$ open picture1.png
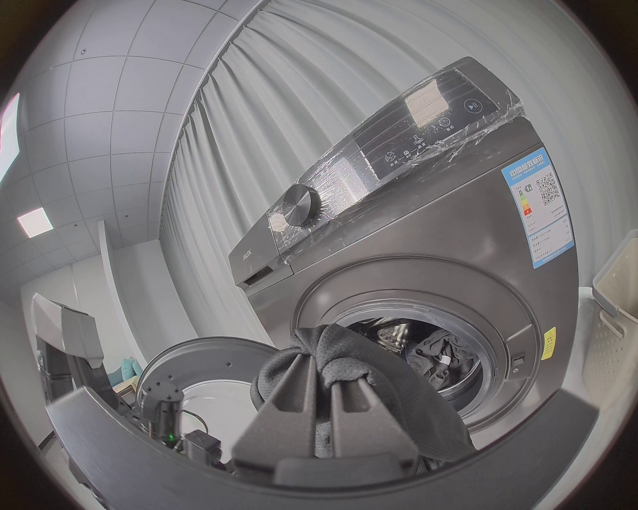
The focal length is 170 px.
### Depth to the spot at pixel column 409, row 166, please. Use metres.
Roughly 0.150m.

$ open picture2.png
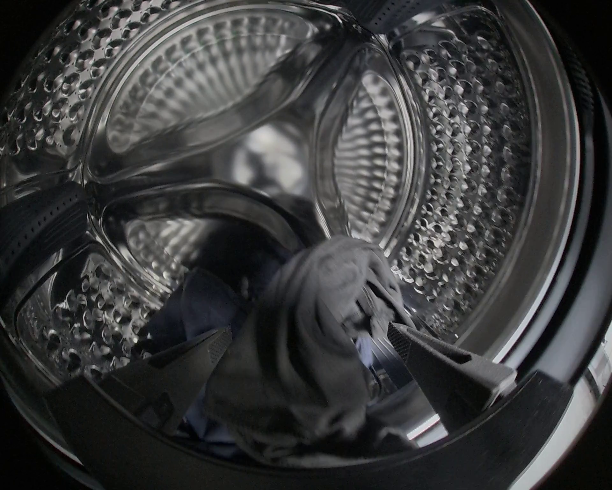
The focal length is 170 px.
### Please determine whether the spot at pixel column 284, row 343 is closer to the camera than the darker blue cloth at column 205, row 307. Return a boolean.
True

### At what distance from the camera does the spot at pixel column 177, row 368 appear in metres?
Depth: 0.048m.

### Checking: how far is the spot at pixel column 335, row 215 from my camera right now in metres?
Roughly 0.214m from the viewpoint.

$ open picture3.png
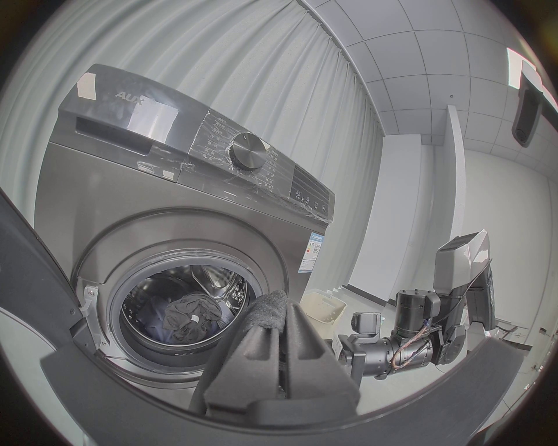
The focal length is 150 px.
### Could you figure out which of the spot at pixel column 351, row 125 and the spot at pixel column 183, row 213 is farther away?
Farther: the spot at pixel column 351, row 125

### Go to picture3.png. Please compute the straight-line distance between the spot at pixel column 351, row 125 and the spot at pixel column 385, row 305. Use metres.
Around 2.550m, point to point.

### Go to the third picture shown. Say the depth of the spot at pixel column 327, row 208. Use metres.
The spot at pixel column 327, row 208 sits about 0.394m away.

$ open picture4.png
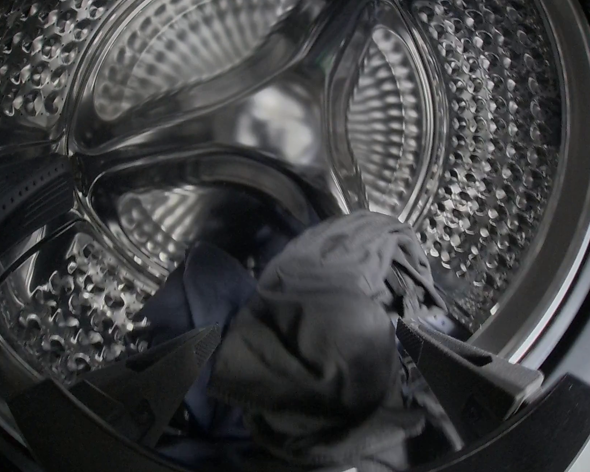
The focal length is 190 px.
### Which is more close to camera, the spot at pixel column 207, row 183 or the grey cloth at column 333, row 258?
The grey cloth at column 333, row 258, by the look of it.

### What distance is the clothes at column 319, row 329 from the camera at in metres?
Around 0.088m.

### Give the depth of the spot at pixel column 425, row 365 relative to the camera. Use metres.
Somewhere near 0.064m.

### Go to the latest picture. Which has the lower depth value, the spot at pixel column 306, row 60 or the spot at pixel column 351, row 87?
That's the spot at pixel column 306, row 60.

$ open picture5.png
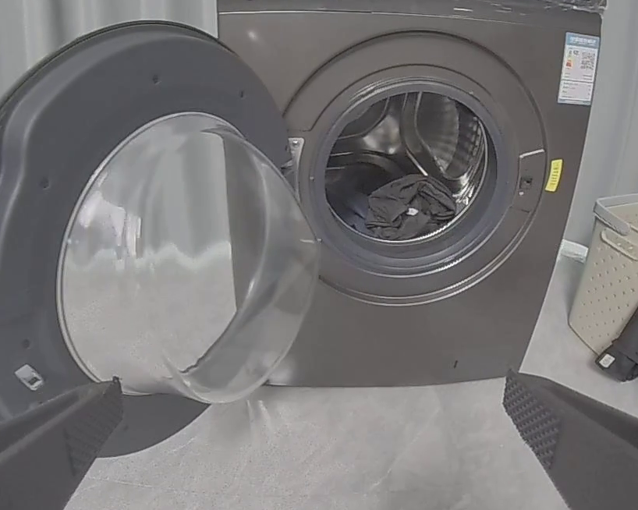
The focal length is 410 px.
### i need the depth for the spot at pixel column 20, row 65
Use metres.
Estimated at 0.906m.

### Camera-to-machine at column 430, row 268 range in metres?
The camera is 0.702m from the machine at column 430, row 268.

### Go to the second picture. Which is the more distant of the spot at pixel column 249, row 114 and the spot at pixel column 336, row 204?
Looks like the spot at pixel column 336, row 204.

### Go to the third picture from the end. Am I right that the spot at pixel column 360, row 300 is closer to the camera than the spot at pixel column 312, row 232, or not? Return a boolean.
False

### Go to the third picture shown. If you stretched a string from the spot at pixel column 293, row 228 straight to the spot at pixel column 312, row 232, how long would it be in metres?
About 0.072m.

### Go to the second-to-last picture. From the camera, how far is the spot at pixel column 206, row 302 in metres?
Estimated at 0.128m.

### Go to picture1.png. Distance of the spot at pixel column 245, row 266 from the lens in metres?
It's roughly 0.364m from the lens.

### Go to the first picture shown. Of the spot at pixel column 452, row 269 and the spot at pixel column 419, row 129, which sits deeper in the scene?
My answer is the spot at pixel column 452, row 269.

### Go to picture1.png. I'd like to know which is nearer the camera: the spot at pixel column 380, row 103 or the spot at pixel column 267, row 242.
The closer one is the spot at pixel column 267, row 242.

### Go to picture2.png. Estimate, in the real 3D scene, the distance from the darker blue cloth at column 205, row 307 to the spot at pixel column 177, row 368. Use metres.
My estimate is 0.089m.

